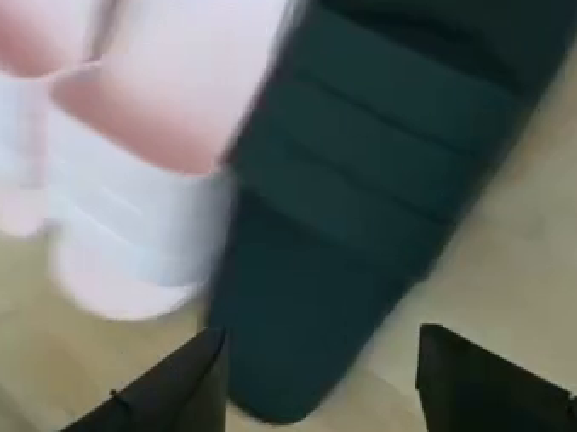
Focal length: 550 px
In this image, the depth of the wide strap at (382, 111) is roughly 186 mm.
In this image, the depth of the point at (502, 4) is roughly 181 mm.
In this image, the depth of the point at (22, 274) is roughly 381 mm.
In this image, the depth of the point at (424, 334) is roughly 102 mm.
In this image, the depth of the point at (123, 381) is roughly 358 mm.
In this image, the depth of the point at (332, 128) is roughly 194 mm.
